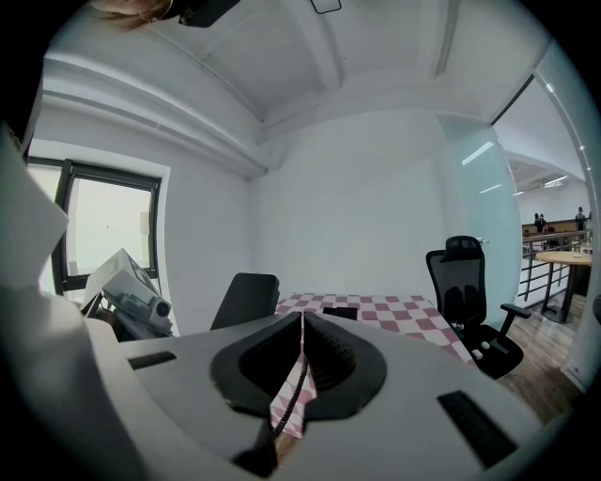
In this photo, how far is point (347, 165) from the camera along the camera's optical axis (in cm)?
128.1

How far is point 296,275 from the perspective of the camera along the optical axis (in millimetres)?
1561

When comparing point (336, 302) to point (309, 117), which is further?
point (309, 117)

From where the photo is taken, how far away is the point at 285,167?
1572 millimetres

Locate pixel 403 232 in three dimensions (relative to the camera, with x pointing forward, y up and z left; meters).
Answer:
(1.110, 0.075, -0.891)

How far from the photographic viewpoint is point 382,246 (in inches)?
46.84

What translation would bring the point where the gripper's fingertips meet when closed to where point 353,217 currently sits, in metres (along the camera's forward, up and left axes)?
(1.179, 0.274, -0.483)

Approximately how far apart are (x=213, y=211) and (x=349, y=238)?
1418mm

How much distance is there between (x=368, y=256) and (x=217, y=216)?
5.209ft

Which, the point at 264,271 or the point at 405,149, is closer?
the point at 405,149

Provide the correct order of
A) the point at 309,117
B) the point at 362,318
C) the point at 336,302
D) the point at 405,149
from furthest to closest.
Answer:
the point at 309,117, the point at 405,149, the point at 336,302, the point at 362,318

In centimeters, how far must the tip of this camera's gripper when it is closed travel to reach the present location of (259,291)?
3.1

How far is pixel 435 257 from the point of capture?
78.3cm

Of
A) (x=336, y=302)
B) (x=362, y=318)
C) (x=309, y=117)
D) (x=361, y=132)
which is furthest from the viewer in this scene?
(x=309, y=117)

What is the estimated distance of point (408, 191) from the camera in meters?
1.068

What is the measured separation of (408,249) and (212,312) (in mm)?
2010

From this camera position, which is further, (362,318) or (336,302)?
(336,302)

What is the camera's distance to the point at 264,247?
172.8 centimetres

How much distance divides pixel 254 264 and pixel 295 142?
1.625m

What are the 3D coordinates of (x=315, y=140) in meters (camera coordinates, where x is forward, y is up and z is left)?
(1.414, 1.141, -0.138)

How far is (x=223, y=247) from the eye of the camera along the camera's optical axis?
4.806ft

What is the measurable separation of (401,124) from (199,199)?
84.82 inches

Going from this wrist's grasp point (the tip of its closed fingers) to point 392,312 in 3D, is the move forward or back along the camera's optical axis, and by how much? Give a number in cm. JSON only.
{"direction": "forward", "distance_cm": 42.5}

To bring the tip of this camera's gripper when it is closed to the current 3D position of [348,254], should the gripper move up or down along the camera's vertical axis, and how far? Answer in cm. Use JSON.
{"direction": "down", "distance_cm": 7.3}

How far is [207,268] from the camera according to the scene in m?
1.263

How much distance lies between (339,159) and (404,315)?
1415 millimetres

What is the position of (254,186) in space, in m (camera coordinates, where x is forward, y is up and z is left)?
(1.774, 0.728, 0.652)
